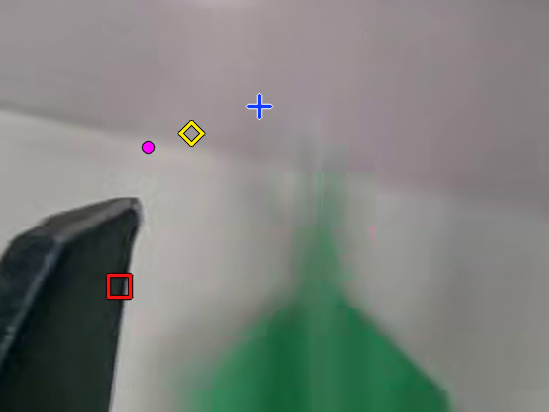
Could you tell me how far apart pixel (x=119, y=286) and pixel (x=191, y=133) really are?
I get 12.0cm.
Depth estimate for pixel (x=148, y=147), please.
It's about 21.1cm away.
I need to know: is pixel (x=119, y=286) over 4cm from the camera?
Yes.
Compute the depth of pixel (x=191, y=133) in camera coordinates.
The depth is 21.4cm.
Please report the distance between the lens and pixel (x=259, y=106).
Looks like 22.0cm.
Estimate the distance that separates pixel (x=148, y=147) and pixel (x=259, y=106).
3.8cm
